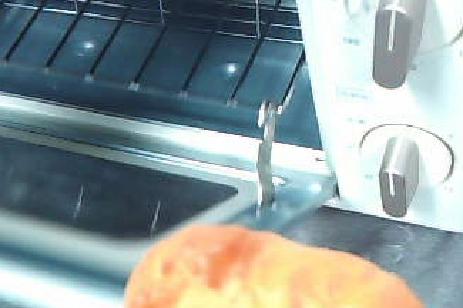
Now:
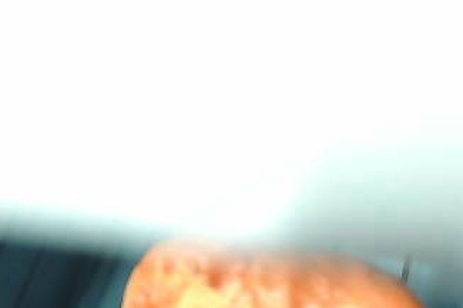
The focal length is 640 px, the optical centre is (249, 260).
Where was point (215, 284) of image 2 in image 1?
moved
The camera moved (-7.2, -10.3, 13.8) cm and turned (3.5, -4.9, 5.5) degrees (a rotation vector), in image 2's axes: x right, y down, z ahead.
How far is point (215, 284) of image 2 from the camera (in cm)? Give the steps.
Match in image 1: it moved, so can't triangulate
Estimated depth ≈ 9.4 cm
